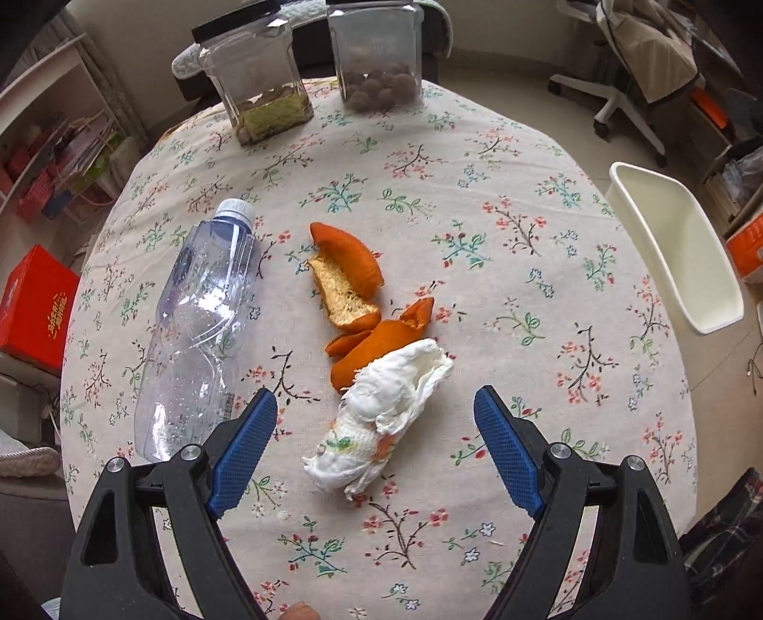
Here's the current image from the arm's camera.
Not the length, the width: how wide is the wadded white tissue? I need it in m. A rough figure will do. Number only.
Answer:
0.03
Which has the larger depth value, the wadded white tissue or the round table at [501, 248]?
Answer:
round table
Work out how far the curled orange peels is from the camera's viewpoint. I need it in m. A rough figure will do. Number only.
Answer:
0.18
